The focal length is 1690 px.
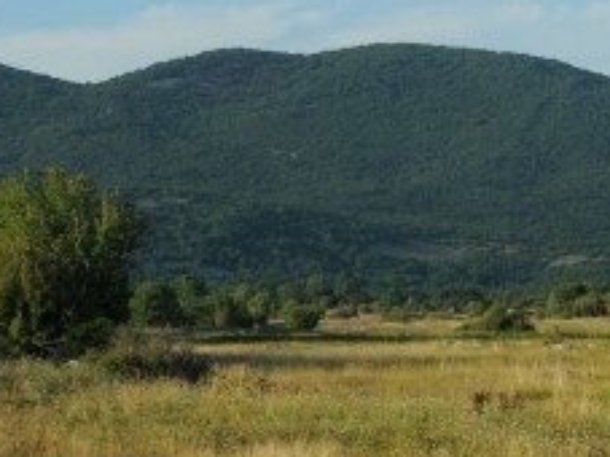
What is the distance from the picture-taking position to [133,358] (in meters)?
32.8

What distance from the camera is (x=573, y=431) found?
21016 mm

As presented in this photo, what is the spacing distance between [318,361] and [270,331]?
27721mm

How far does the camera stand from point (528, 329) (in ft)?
218

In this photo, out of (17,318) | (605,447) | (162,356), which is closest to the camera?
(605,447)

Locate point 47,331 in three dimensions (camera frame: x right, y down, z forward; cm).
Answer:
(-589, 238, 3962)

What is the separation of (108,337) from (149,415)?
687 inches

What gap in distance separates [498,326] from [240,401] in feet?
142

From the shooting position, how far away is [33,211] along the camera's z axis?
4313 centimetres

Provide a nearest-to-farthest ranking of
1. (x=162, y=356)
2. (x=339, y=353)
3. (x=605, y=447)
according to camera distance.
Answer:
(x=605, y=447), (x=162, y=356), (x=339, y=353)

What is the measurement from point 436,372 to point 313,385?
5266 millimetres

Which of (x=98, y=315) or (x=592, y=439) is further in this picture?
(x=98, y=315)

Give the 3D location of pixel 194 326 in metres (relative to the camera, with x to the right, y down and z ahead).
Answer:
(-4.86, 4.36, 76.04)

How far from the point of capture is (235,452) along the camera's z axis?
1756 cm

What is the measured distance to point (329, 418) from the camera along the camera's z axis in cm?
2199

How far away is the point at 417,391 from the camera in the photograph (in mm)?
31161

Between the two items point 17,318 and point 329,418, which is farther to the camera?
point 17,318

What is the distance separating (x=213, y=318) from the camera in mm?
76901

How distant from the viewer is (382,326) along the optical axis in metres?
76.5

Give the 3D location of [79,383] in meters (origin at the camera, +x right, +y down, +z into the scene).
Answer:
(-3.55, 2.45, 27.25)

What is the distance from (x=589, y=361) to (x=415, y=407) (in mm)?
18830

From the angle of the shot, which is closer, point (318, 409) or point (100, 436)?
point (100, 436)

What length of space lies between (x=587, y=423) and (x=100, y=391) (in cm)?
738
